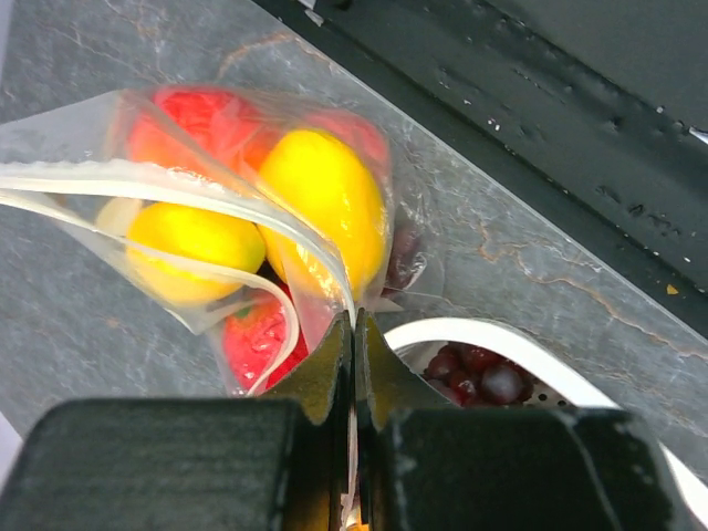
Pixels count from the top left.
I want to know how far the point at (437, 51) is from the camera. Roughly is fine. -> Seen from the camera, the point at (437, 51) lies at a depth of 27cm.
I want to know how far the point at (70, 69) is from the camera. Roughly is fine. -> Seen from the camera, the point at (70, 69) lies at a depth of 43cm.
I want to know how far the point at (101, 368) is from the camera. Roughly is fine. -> Seen from the camera, the point at (101, 368) lies at a depth of 52cm.
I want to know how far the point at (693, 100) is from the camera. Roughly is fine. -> Seen from the camera, the point at (693, 100) lies at a depth of 22cm.
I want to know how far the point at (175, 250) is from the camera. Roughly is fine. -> Seen from the camera, the point at (175, 250) lies at a depth of 18cm.
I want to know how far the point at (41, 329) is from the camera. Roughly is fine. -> Seen from the camera, the point at (41, 329) lies at a depth of 56cm.
